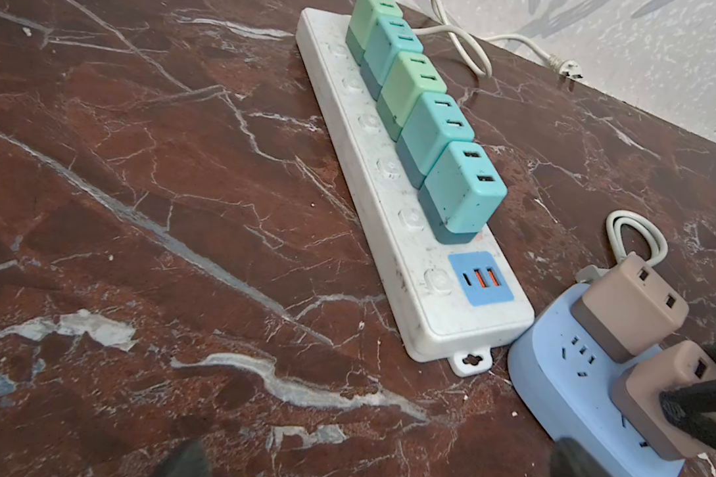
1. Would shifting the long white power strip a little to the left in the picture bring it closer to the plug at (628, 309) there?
no
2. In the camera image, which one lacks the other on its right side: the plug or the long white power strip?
the plug
